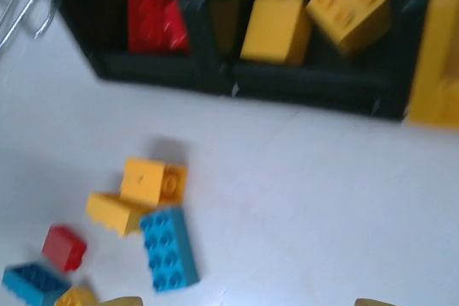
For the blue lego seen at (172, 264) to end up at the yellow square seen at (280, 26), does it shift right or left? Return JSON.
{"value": "right"}

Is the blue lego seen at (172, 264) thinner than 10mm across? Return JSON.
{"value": false}

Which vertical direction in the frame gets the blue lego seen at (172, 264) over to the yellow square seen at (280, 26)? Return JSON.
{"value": "up"}

